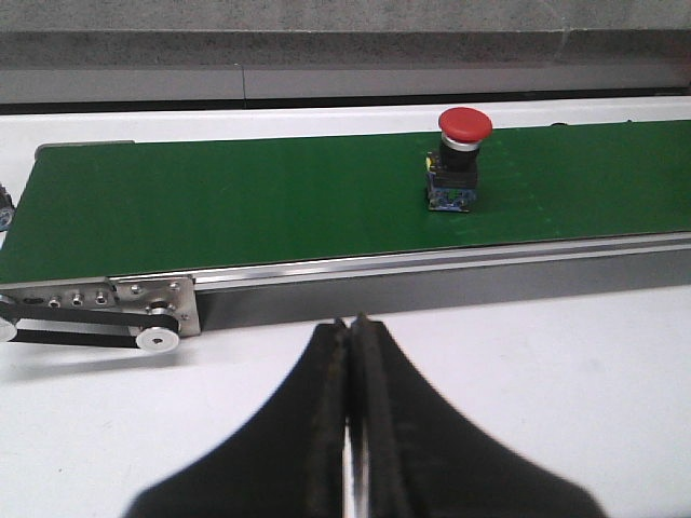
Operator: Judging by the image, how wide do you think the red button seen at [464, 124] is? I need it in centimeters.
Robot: 3.7 centimeters.
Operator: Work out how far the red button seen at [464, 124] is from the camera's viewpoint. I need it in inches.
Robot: 14.9 inches.
